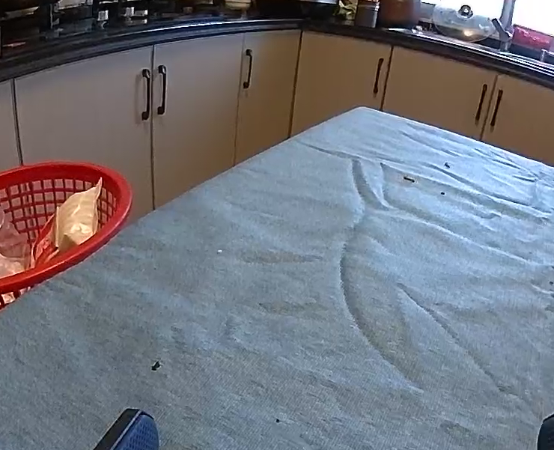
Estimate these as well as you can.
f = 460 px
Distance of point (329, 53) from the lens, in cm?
Somewhere near 158.7 cm.
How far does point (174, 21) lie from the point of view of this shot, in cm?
Maybe 116.5 cm.
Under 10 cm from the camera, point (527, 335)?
no
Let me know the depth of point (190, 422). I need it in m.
Estimated at 0.187 m.
